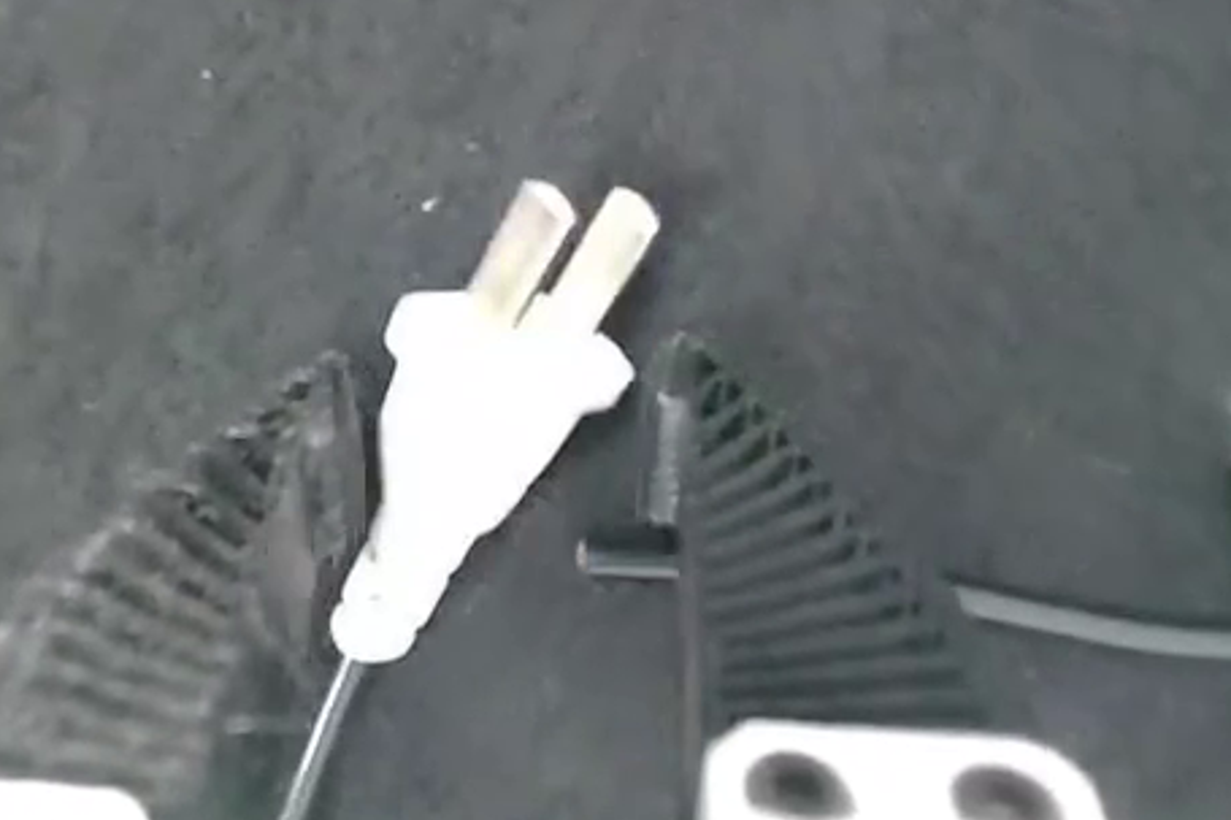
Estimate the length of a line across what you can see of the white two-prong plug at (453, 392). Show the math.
True span ≈ 2.0 cm
Endpoints: (384, 335), (544, 469)
Apparent span = √((544 - 384)² + (469 - 335)²) = 209 px
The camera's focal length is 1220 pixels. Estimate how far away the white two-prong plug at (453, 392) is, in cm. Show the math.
Depth = focal length · true span / apparent span = 1220 · 2.0 / 209 = 11.7 cm
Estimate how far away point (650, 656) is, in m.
0.130
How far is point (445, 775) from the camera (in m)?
0.130
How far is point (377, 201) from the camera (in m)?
0.119
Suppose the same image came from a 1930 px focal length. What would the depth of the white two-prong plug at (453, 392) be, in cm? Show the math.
Depth = focal length · true span / apparent span = 1930 · 2.0 / 209 = 18.5 cm
